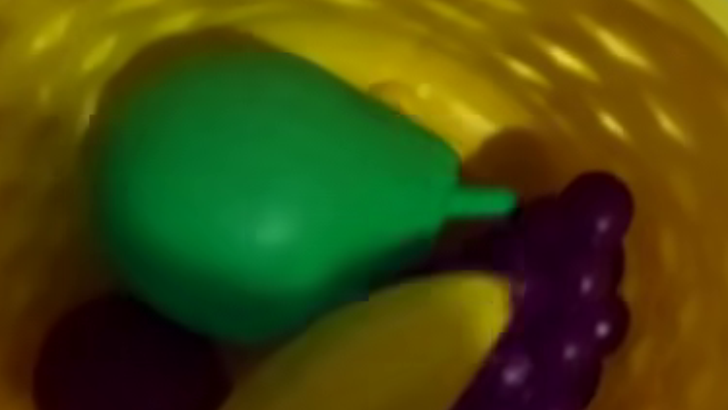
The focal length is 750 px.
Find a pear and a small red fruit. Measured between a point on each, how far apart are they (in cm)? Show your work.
Pear: pixel (255, 191), depth: about 15.4 cm
Small red fruit: pixel (121, 385), depth: about 18.3 cm
Difference across the image: about 5.5 cm
Depth difference = 18.3 - 15.4 = 2.9 cm
Straight-line distance = sqrt(difference across the image^2 + depth difference^2) = sqrt(5.5^2 + 2.9^2) = 6.2 cm
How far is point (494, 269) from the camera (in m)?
0.170
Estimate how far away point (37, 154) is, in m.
0.160
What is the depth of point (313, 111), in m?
0.158
